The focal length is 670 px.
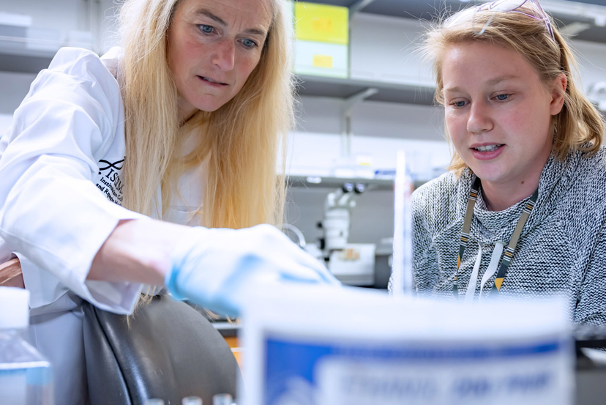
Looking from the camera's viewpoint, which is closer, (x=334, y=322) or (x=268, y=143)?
(x=334, y=322)

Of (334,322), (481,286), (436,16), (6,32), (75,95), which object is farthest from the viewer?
(436,16)

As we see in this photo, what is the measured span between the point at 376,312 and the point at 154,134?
0.85 m

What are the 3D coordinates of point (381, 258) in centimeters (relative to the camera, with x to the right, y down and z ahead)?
(36, 26, 306)

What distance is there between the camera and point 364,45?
133 inches

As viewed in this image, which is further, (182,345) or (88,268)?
(182,345)

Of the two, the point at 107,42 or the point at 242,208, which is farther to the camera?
the point at 107,42

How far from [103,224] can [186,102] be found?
0.72 metres

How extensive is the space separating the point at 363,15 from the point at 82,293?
119 inches

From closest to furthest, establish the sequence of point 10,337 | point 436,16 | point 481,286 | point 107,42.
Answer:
point 10,337 → point 481,286 → point 107,42 → point 436,16

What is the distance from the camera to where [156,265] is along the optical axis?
51 centimetres

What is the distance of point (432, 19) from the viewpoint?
126 inches

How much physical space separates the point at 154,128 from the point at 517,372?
0.88 m

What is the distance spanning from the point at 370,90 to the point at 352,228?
693 mm

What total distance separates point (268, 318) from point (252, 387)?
0.13 ft

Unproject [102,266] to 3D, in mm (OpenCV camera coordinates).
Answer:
(-160, 51, 549)

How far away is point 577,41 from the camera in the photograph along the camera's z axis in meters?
3.70

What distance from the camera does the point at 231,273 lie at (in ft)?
1.47

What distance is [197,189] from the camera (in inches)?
51.0

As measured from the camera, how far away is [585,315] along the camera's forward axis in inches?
41.9

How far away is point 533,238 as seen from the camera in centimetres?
126

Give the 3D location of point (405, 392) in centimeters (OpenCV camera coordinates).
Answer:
(4, 7, 26)

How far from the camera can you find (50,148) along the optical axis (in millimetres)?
733
